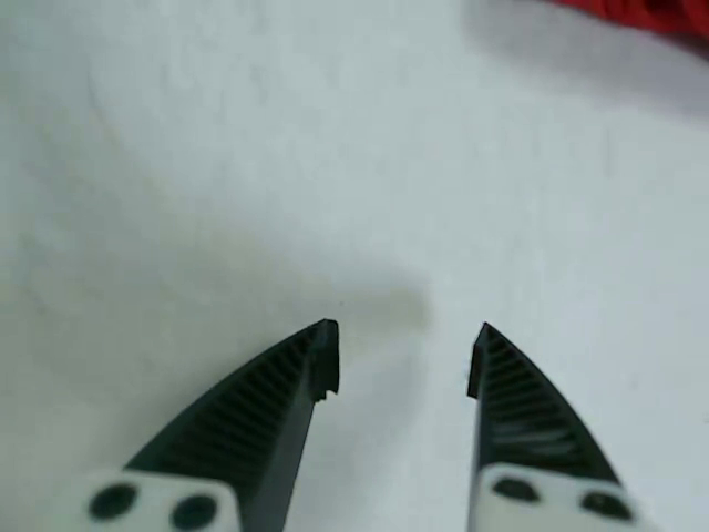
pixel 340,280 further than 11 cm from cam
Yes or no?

yes

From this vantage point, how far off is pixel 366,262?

14.3 cm

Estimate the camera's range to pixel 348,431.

14.1 cm

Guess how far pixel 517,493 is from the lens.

7.5 cm

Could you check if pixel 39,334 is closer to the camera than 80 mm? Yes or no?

no

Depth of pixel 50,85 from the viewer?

13.1 cm

